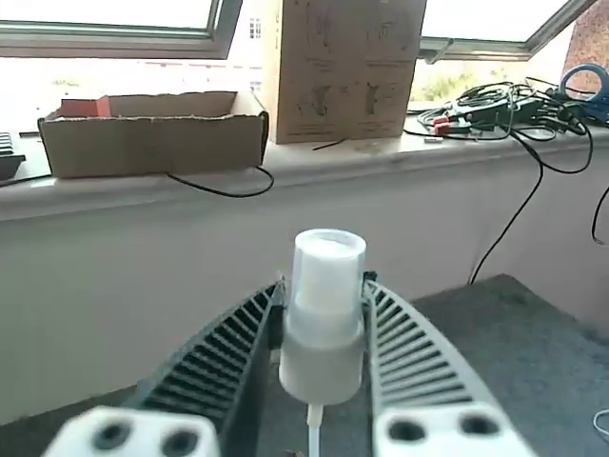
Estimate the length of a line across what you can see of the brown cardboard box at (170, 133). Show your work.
True span ≈ 18.1 cm
Opposite edges: (42, 140), (268, 129)
Apparent span = √((268 − 42)² + (140 − 129)²) = 226 px
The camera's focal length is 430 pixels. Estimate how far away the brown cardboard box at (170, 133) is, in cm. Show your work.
Depth = focal length × true span ÷ apparent span = 430 × 18.1 ÷ 226 = 34.4 cm
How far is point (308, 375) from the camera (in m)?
0.12
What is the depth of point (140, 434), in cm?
7.3
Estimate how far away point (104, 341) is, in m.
0.47
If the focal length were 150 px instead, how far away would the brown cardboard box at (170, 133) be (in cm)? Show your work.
Depth = focal length × true span ÷ apparent span = 150 × 18.1 ÷ 226 = 12.0 cm
